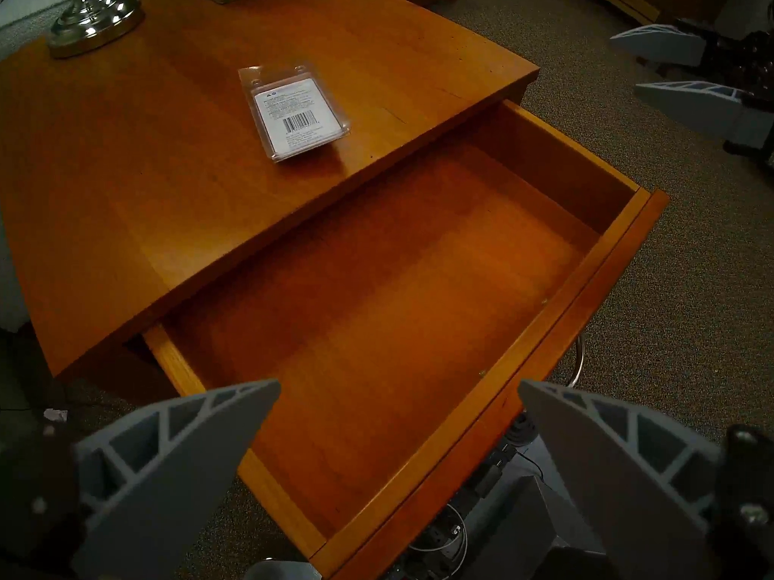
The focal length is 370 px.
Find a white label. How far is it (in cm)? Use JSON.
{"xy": [297, 115], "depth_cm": 30.4}
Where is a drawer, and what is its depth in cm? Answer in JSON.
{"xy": [398, 316], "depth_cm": 35.2}
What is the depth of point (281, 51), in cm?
38.7
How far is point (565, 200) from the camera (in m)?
0.436
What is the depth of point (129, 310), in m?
0.223
